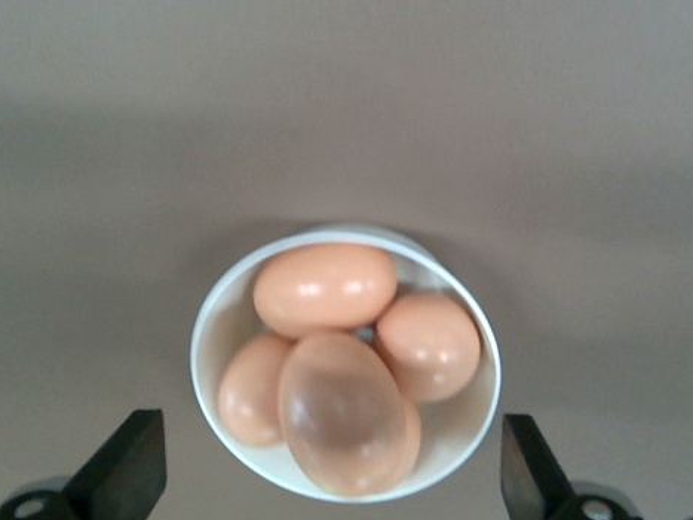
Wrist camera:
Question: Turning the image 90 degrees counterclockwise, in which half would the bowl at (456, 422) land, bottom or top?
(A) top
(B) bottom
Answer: A

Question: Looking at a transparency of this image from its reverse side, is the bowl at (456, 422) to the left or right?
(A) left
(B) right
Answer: A

